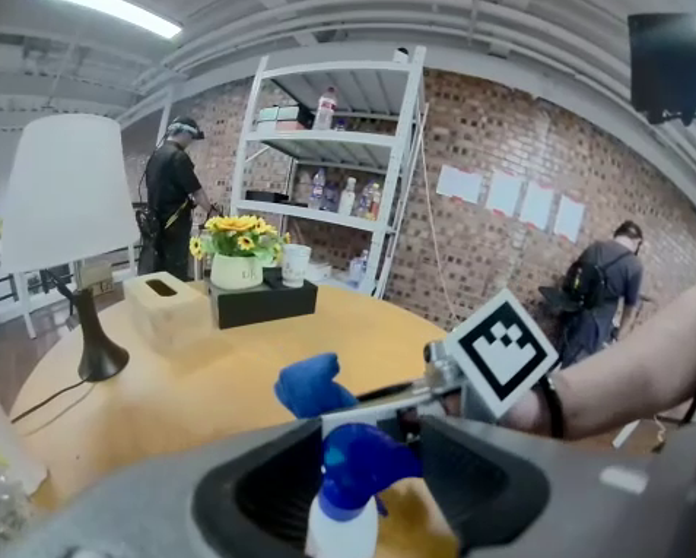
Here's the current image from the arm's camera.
<question>What's the z-distance of the spot at x=391, y=412 from the camera?</question>
<answer>0.131 meters</answer>
<question>how far apart the spot at x=298, y=349 and the spot at x=528, y=370</question>
<answer>0.391 meters</answer>
<question>Say the depth of the spot at x=528, y=370.</question>
<answer>0.109 meters</answer>
<question>Depth reading at the spot at x=349, y=155?</question>
<answer>1.371 meters</answer>
<question>Which of the spot at x=391, y=124 and the spot at x=496, y=360 is the camera farther from?</question>
<answer>The spot at x=391, y=124</answer>
<question>I need to know if the spot at x=298, y=349 is closer than 0.2 meters to the camera. Return a boolean.</question>
<answer>False</answer>
<question>i need the depth for the spot at x=289, y=446</question>
<answer>0.073 meters</answer>
<question>How long would a straight line from the spot at x=289, y=446 to the spot at x=496, y=360 be?</question>
<answer>0.129 meters</answer>
